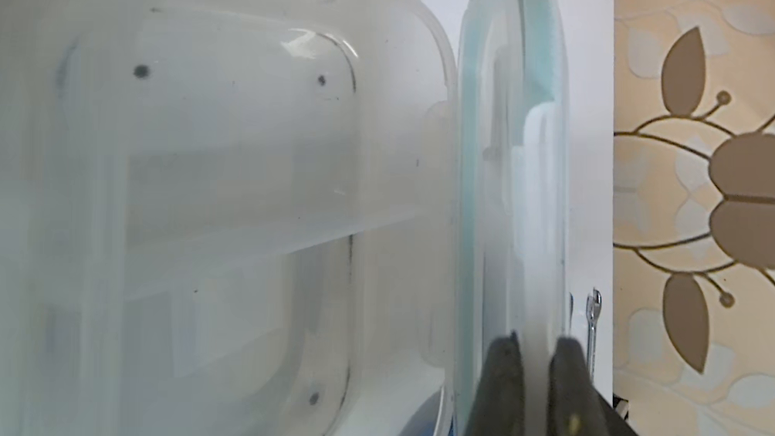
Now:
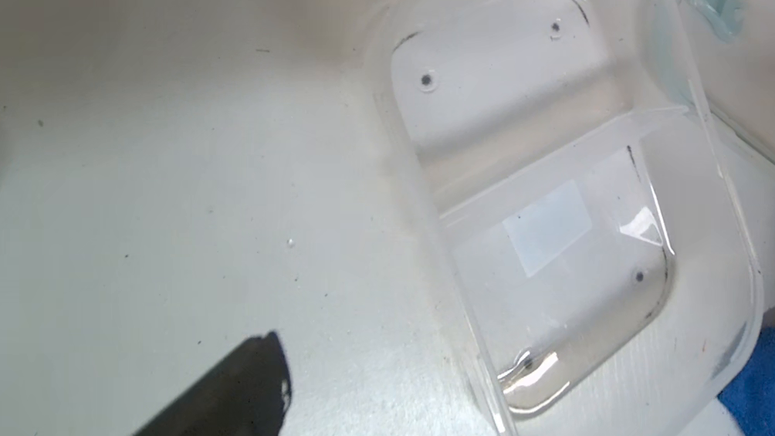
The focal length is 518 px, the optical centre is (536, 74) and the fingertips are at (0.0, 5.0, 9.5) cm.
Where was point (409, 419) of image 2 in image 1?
out of view
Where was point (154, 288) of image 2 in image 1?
out of view
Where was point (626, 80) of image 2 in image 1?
[375, 168]
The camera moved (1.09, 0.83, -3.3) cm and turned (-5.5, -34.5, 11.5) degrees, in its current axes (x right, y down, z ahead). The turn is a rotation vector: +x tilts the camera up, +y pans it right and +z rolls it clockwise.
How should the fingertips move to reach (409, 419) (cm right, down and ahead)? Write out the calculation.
Match in image 1: out of view, so can't triangulate
Depth ≈ 21.5 cm
Right of the camera ≈ -5.3 cm
Down from the camera ≈ 13.4 cm
Offset = (right, down, depth) - fingertips = (-5.3, 13.4, 21.5) - (0.0, 5.0, 9.5) = (-5.3, 8.4, 12.0) cm
Between the fingers? no
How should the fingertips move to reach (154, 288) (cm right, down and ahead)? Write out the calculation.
Match in image 1: out of view, so can't triangulate
Depth ≈ 17.8 cm
Right of the camera ≈ -13.2 cm
Down from the camera ≈ 6.9 cm
Offset = (right, down, depth) - fingertips = (-13.2, 6.9, 17.8) - (0.0, 5.0, 9.5) = (-13.2, 1.9, 8.3) cm
Between the fingers? no
